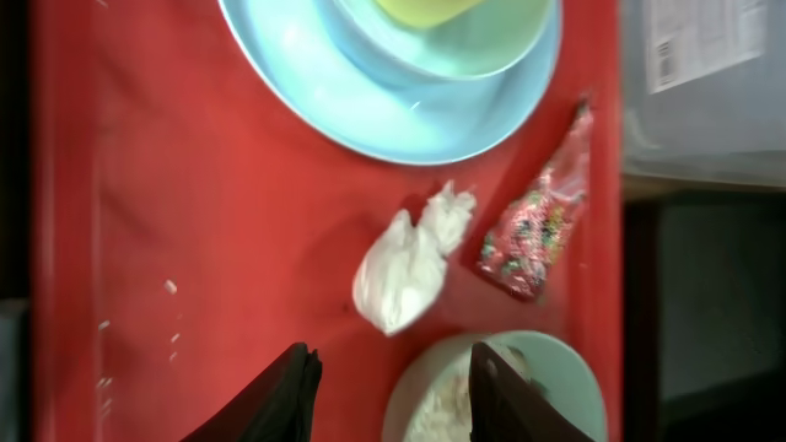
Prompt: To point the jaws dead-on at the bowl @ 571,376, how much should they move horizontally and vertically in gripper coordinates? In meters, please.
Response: right 0.088m, down 0.082m

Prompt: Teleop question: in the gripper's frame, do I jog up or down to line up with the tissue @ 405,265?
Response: down

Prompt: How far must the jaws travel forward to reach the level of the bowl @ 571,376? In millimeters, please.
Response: about 71mm

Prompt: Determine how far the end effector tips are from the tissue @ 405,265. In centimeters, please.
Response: about 8.6cm

